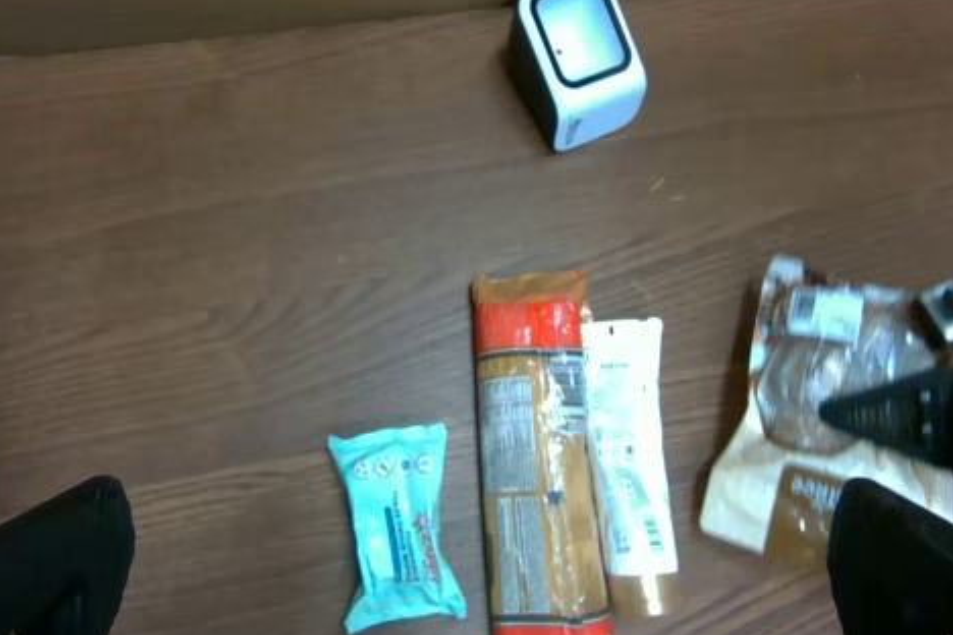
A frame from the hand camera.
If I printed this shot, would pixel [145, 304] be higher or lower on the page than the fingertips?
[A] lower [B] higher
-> [B] higher
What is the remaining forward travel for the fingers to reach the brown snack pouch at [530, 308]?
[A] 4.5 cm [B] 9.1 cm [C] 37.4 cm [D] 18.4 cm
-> [C] 37.4 cm
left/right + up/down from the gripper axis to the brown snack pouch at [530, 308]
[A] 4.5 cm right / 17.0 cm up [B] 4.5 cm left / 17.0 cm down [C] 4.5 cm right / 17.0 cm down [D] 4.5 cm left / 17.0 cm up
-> [C] 4.5 cm right / 17.0 cm down
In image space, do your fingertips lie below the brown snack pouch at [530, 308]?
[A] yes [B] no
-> [A] yes
